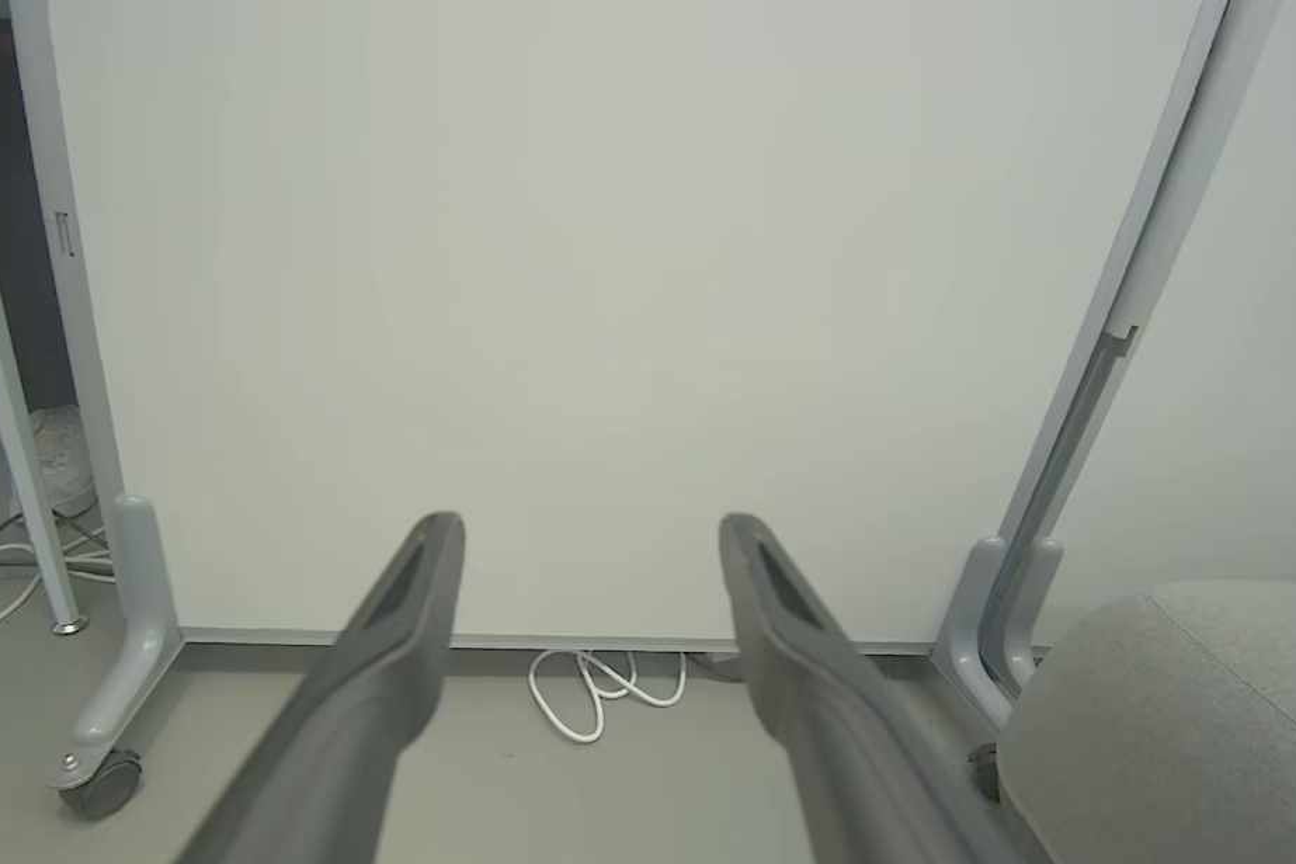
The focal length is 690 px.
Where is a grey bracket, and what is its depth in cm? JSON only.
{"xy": [152, 630], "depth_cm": 72.9}
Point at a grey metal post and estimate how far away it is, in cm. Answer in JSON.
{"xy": [1014, 559], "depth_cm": 85.1}
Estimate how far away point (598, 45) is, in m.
0.555
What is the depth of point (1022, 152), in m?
0.626
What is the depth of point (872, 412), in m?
0.731
